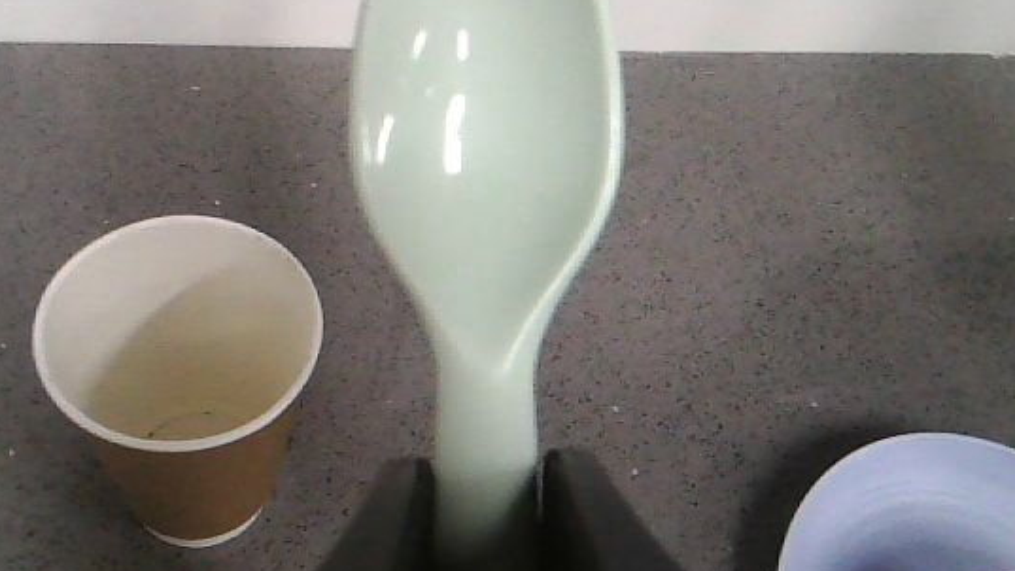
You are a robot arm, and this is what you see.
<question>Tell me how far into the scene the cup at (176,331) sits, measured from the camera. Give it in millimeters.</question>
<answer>364mm.</answer>
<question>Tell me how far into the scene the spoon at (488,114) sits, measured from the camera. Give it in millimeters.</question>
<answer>132mm.</answer>
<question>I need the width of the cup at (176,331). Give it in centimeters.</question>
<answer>8.4cm.</answer>
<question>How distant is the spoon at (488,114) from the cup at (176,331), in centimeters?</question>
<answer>26.5cm.</answer>
